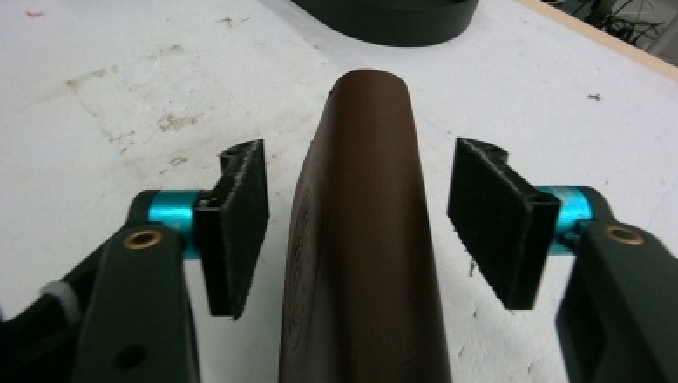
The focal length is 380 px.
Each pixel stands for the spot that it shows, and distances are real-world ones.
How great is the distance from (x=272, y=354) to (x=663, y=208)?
0.738ft

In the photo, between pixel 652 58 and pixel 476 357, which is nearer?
pixel 476 357

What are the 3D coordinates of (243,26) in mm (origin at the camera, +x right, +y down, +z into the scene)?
(-73, -125, 284)

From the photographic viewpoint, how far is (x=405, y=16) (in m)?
0.271

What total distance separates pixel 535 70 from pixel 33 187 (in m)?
0.331

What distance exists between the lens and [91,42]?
0.829 ft

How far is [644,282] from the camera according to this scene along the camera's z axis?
0.063 m

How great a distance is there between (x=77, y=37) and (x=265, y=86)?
13.9 cm

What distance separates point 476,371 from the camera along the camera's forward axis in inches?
5.92

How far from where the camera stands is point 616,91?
0.284m

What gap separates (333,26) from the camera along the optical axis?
0.964 feet

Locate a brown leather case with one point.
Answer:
[365, 242]

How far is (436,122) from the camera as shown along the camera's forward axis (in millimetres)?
240

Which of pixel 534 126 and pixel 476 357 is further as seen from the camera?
pixel 534 126

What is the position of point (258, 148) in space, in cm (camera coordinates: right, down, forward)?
(-2.4, -1.3, 11.2)

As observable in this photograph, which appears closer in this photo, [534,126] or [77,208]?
[77,208]

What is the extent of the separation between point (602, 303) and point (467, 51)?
271mm

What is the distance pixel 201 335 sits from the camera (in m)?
0.147
